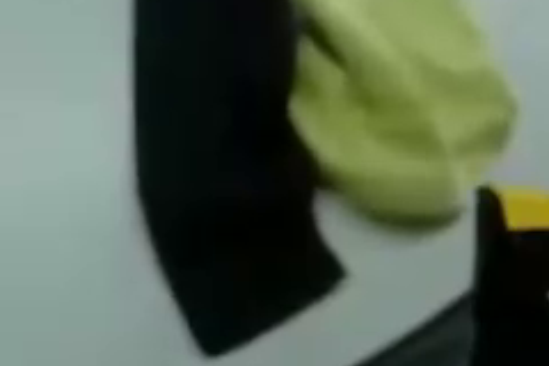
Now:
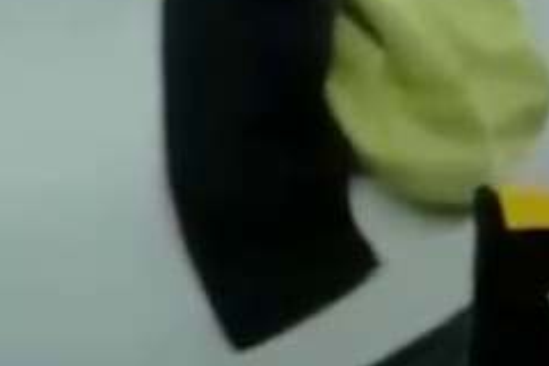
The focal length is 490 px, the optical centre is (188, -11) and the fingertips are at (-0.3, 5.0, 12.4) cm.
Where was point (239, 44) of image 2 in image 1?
[206, 65]
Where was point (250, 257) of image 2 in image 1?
[219, 266]
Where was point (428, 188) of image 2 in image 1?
[391, 202]
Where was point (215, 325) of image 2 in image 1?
[186, 332]
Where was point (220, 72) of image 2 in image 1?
[188, 90]
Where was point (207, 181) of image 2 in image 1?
[175, 194]
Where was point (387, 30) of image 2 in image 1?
[349, 53]
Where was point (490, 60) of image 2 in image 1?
[451, 81]
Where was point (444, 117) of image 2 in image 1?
[406, 135]
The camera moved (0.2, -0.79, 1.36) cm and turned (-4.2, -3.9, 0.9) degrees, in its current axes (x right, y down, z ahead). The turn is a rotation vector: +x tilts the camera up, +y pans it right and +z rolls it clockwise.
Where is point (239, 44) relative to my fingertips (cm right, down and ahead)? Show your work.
Match in image 1: (206, 65)
Lens distortion: small
Corrected for the turn = (206, 65) rotated by (4.2, 3.9, -0.9) degrees = (240, 28)
Parallax in y = 28 − 44 = -16 px
Pixels from centre = 28 − (-11) = 39 px
Depth = (focal length × move down − pixels from centre × move ahead) / parallax = (490 × (-0.79) − 39 × 1.36) / (-16) = (-387.1 − 53.04) / (-16) = -440.14 / (-16) = 27.5 cm
Right of the camera = (x − centre x) × depth / focal length = (239 − 188) × 27.5 / 490 = 2.9 cm
Down from the camera = (y − centre y) × depth / focal length = (44 − (-11)) × 27.5 / 490 = 3.1 cm
Offset = (right, down, depth) − fingertips = (2.9, 3.1, 27.5) − (-0.3, 5.0, 12.4) = (3.2, -1.9, 15.1) cm
Between the fingers? no
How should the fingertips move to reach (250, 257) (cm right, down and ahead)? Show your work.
Match in image 1: (219, 266)
Lens distortion: too large to triangulate
Estimated depth ≈ 21.4 cm
Right of the camera ≈ 3.1 cm
Down from the camera ≈ 13.2 cm
Offset = (right, down, depth) − fingertips = (3.1, 13.2, 21.4) − (-0.3, 5.0, 12.4) = (3.4, 8.2, 9.0) cm
Between the fingers? no
